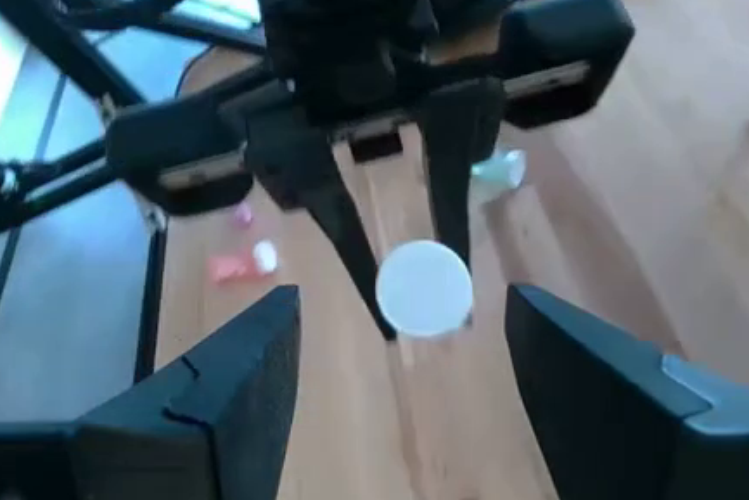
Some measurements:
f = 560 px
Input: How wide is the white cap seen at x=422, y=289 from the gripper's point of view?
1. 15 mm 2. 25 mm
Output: 2. 25 mm
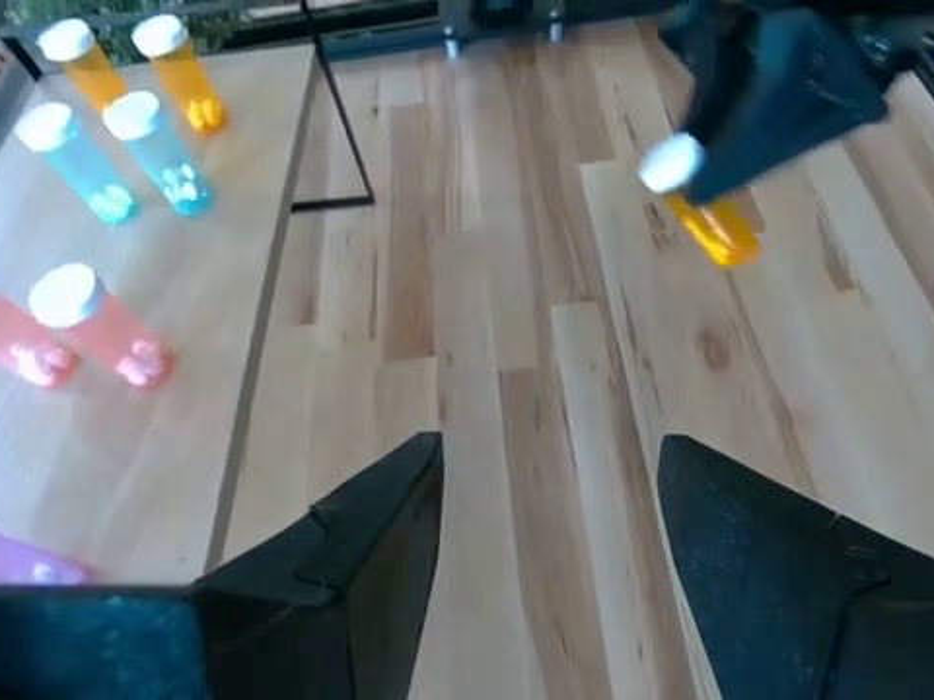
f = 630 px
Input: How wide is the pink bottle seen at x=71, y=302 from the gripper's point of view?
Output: 25 mm
